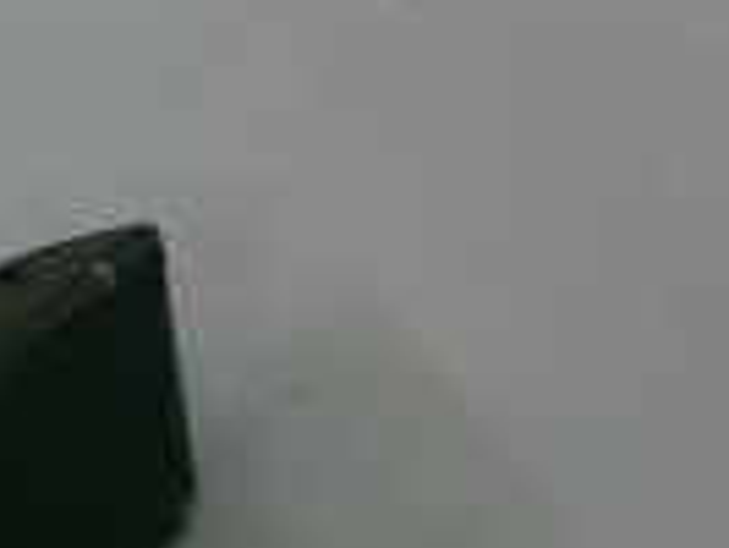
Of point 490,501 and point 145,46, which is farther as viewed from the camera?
point 145,46

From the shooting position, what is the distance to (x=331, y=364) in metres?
0.105

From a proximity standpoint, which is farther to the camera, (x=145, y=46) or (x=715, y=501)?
(x=145, y=46)

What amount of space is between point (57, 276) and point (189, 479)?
0.027 metres

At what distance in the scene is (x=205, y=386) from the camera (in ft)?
0.352

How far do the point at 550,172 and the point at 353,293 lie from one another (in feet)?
0.067

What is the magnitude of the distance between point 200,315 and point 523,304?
1.10 inches

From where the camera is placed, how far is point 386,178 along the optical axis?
4.37 inches

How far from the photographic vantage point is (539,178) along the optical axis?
4.23 inches

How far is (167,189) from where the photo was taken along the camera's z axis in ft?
0.379

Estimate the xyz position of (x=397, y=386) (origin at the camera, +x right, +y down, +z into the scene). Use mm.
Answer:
(3, 9, 103)

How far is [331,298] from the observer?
4.24 inches

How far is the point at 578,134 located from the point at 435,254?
0.056 feet

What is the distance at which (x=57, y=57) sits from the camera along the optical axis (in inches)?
4.88

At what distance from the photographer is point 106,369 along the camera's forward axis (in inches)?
3.21

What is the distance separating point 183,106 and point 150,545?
0.139 ft

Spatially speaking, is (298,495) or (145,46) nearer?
(298,495)

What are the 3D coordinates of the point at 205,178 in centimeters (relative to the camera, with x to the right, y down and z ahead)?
(-1.4, -0.9, 11.5)

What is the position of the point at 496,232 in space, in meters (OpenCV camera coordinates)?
(0.012, -0.004, 0.106)

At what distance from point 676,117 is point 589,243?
15mm

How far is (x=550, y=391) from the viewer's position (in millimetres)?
100
